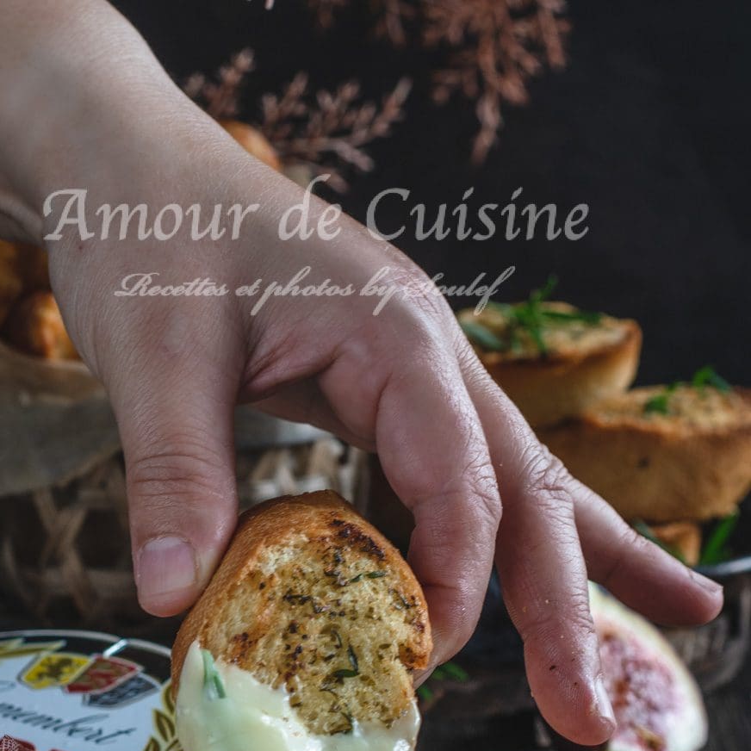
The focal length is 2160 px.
> For a 19 millimeters opening, is the toasted baguette slice located at [315, 611] narrow enough?
No.
> Range to the toasted baguette slice located at [315, 611]?
420 millimeters.
